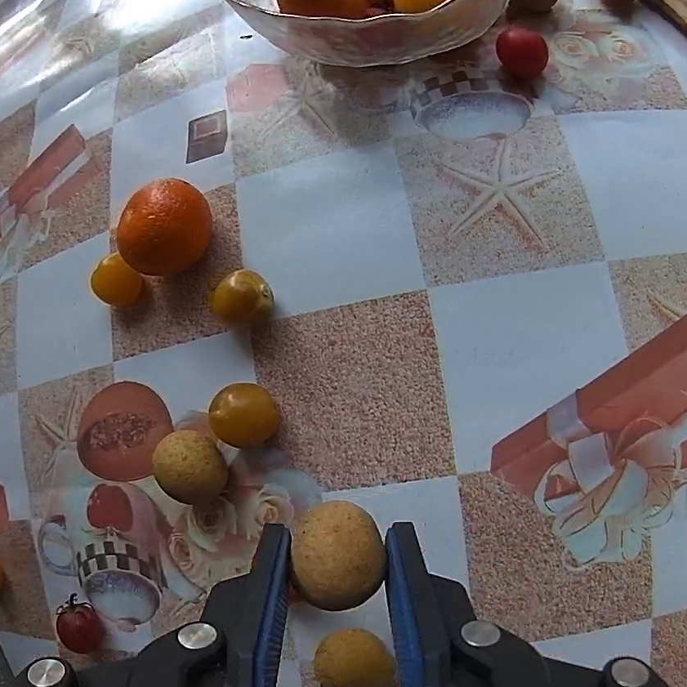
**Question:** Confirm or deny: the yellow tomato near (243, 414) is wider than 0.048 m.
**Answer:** nope

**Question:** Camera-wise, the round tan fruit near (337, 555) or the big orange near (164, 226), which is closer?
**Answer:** the round tan fruit

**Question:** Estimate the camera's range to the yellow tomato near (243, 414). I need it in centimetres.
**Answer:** 16.5 cm

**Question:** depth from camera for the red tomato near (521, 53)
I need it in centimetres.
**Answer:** 14.6 cm

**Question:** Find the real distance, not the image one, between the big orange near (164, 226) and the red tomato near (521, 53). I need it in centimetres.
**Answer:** 15.1 cm

